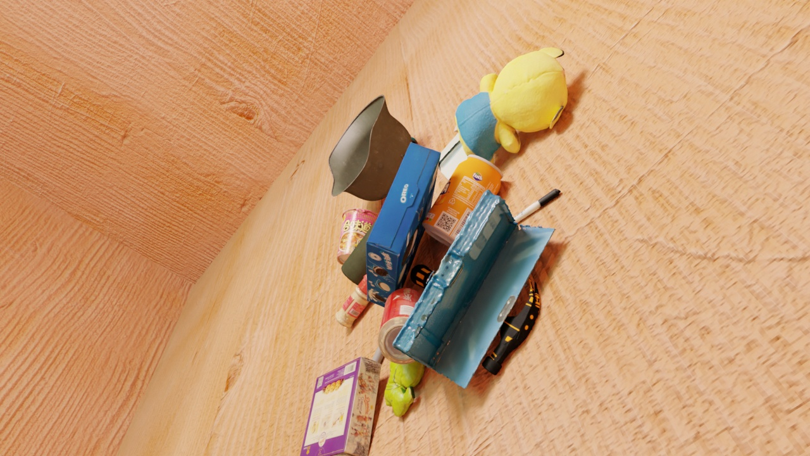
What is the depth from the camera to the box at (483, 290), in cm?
72.5
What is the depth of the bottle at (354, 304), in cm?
112.6
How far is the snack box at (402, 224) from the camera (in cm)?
96.8
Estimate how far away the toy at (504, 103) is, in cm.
95.7
